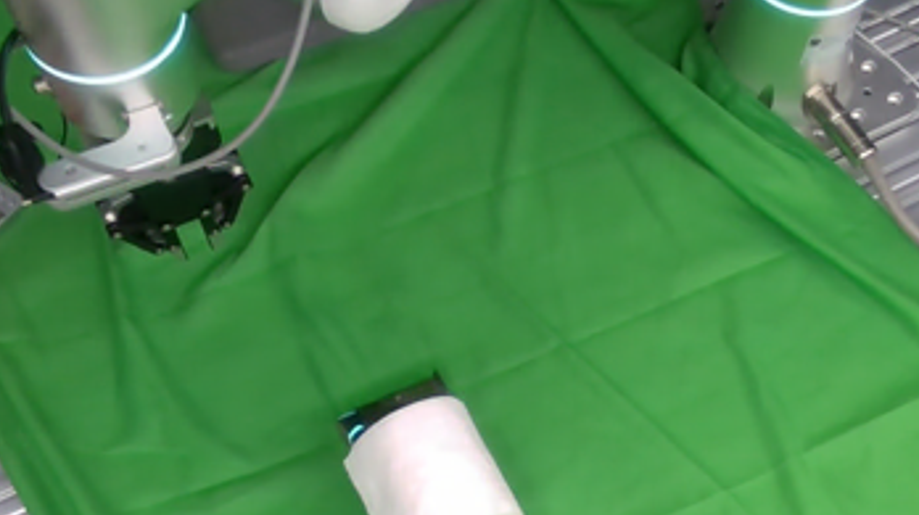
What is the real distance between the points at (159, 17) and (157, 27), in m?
0.007
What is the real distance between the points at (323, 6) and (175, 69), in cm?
12.5
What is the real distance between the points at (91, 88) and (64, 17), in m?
0.079
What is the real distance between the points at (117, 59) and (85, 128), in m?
0.089
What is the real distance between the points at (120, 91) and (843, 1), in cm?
64.3
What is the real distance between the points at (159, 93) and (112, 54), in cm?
6.0
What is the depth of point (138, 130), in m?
0.799
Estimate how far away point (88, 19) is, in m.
0.688
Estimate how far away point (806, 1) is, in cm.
107.0
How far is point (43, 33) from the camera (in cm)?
70.2
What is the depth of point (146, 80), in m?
0.762
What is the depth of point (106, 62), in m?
0.726
